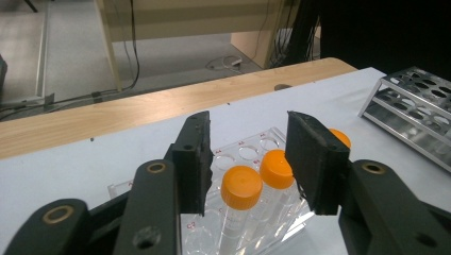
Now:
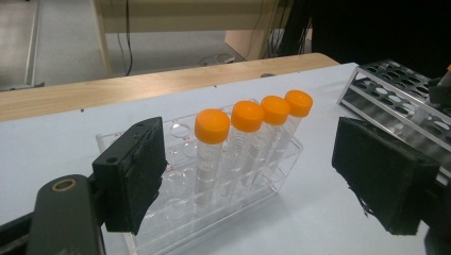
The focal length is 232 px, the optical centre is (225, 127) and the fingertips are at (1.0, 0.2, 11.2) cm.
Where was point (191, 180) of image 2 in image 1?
[216, 232]
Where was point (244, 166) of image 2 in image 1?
[271, 216]
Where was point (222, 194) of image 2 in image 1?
[248, 240]
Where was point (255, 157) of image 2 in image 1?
[284, 203]
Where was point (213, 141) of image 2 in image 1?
[243, 207]
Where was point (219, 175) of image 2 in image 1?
[246, 229]
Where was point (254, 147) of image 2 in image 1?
[284, 194]
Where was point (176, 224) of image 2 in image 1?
out of view
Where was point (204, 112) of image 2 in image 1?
[232, 172]
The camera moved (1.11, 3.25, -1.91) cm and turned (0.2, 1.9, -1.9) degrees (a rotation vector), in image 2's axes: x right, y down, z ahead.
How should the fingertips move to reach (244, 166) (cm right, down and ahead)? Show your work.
Same point in image 1: (271, 216)
Lens distortion: small
Without the rotation = (271, 216) rotated by (-0.2, -1.9, 1.9) degrees = (260, 218)
Shift in y = 218 - 166 = 52 px
Pixels from centre = 218 - 127 = 91 px
Depth = (focal length · move down - pixels from centre · move ahead) / shift = (232 · 3.25 - 91 · (-1.91)) / 52 = (754 - (-173.81)) / 52 = 927.81 / 52 = 17.8 cm
Right of the camera = (x - centre x) · depth / focal length = (244 - 225) · 17.8 / 232 = 1.5 cm
Down from the camera = (y - centre y) · depth / focal length = (166 - 127) · 17.8 / 232 = 3.0 cm
Offset = (right, down, depth) - fingertips = (1.5, 3.0, 17.8) - (1.0, 0.2, 11.2) = (0.5, 2.8, 6.6) cm
Between the fingers? no
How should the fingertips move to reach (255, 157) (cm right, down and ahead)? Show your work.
Same point in image 1: (284, 203)
Lens distortion: small
Without the rotation = (284, 203) rotated by (-0.2, -1.9, 1.9) degrees = (273, 205)
Shift in y = 205 - 157 = 48 px
Pixels from centre = 205 - 127 = 78 px
Depth = (focal length · move down - pixels from centre · move ahead) / shift = (232 · 3.25 - 78 · (-1.91)) / 48 = (754 - (-148.98)) / 48 = 902.98 / 48 = 18.8 cm
Right of the camera = (x - centre x) · depth / focal length = (255 - 225) · 18.8 / 232 = 2.4 cm
Down from the camera = (y - centre y) · depth / focal length = (157 - 127) · 18.8 / 232 = 2.4 cm
Offset = (right, down, depth) - fingertips = (2.4, 2.4, 18.8) - (1.0, 0.2, 11.2) = (1.4, 2.2, 7.6) cm
Between the fingers? no
